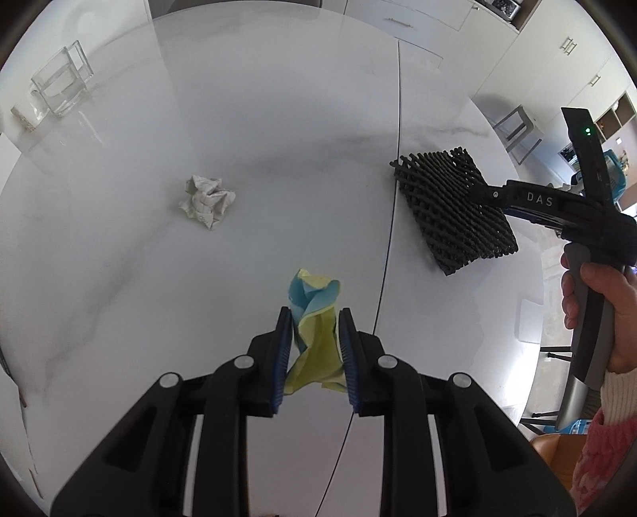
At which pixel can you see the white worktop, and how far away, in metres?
(279, 119), 0.214 m
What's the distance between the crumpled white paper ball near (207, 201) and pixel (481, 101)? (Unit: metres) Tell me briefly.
Around 2.258 m.
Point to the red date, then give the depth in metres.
This photo doesn't show any red date.
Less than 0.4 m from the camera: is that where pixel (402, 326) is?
yes
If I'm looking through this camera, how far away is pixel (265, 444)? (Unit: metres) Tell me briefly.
About 0.138 m.
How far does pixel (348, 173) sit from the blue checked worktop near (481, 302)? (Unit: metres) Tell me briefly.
No blue checked worktop in view, so I can't say.
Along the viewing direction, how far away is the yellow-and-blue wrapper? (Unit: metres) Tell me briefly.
Approximately 0.104 m.
